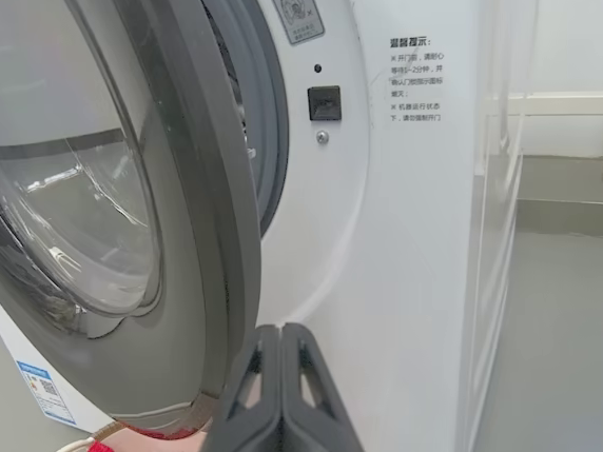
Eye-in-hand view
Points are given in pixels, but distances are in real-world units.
The Euclidean distance from the point at <479, 439> to the point at <543, 207> measures 63.4 cm.
The image puts the point at <163, 124> at a depth of 21.7 cm.
The distance from the camera to the point at <479, 439> is 67.6 cm.
From the camera's viewpoint, the farther of the point at <382, 158> and the point at <543, 207> is the point at <543, 207>.
